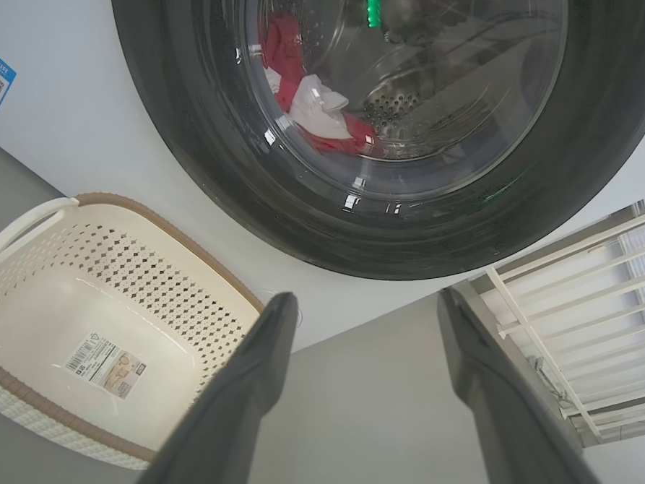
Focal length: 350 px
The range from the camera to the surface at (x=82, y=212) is 41.4 centimeters.
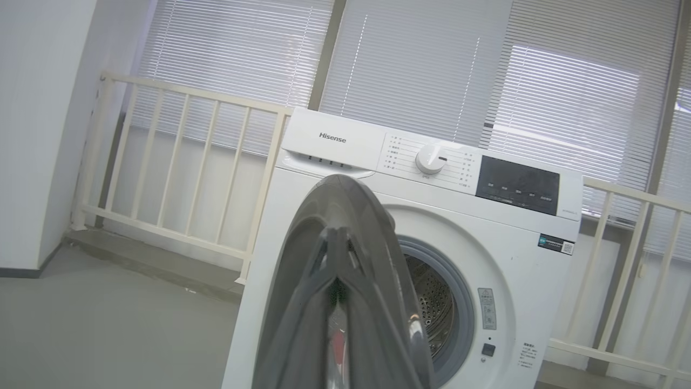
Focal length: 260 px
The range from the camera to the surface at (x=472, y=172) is 49.6 centimeters.
